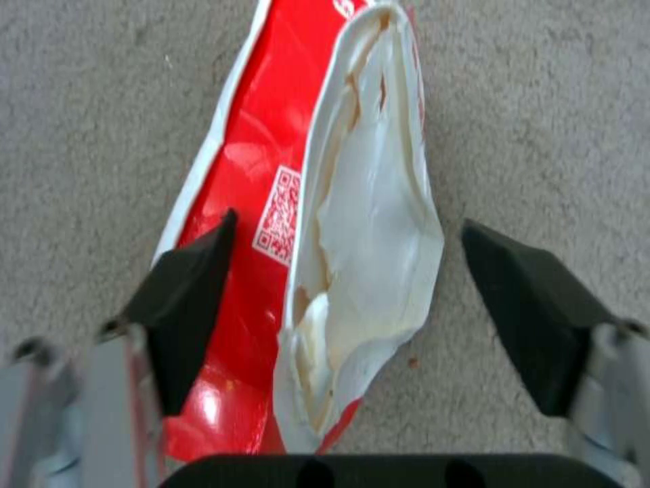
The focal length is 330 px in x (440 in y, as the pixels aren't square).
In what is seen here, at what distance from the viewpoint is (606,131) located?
0.456 ft

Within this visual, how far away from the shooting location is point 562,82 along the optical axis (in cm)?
14.0

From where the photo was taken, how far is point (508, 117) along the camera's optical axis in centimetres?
13.5

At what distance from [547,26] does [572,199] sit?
0.06m

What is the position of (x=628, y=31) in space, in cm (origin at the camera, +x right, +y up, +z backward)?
(13.4, 7.1, -14.6)

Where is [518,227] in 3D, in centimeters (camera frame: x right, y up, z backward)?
(7.6, 0.5, -13.1)

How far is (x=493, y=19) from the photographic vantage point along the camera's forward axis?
0.14 m

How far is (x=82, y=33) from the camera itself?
0.15 metres

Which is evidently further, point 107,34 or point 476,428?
point 107,34

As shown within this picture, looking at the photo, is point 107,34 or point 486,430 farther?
point 107,34

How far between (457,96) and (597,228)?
0.228 feet

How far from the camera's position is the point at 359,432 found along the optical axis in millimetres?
126

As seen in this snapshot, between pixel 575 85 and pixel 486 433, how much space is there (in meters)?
0.12

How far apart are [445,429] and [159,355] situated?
0.328 feet

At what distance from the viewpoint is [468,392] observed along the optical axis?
0.12 m

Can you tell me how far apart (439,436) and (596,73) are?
134 millimetres

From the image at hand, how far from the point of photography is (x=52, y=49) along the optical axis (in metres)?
0.14

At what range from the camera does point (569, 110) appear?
13.9 cm

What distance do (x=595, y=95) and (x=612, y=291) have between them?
0.205 ft

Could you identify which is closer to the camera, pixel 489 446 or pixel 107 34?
pixel 489 446

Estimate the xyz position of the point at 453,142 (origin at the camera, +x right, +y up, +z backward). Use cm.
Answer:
(5.1, 3.1, -13.4)
